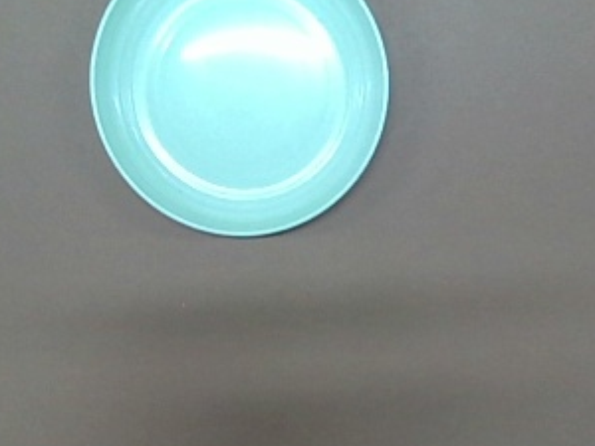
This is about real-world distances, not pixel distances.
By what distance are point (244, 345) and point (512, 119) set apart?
0.823 feet

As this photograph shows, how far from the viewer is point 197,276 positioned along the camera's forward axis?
559 millimetres

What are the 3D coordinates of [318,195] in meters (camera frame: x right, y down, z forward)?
(0.015, -0.018, 0.536)

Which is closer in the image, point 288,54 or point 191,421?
point 288,54

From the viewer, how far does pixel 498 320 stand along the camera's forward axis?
1.836 feet

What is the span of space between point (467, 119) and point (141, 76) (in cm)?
22.6

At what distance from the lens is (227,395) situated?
569mm

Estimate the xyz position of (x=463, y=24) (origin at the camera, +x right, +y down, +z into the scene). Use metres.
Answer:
(0.114, -0.134, 0.536)

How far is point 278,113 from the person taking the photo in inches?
21.29

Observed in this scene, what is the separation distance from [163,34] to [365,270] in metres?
0.214

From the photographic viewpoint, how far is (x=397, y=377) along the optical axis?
0.566 meters

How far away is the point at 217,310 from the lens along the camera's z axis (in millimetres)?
561

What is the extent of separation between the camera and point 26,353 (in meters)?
0.567

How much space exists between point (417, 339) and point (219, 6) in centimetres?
27.2

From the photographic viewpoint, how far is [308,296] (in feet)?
1.835

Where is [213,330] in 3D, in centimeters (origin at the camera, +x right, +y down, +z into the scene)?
(-6.2, 7.9, 56.3)

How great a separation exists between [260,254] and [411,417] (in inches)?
6.59

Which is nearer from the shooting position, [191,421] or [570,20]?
[570,20]

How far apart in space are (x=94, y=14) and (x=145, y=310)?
0.208m

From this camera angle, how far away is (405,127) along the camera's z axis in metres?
0.545

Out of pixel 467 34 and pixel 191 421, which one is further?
pixel 191 421
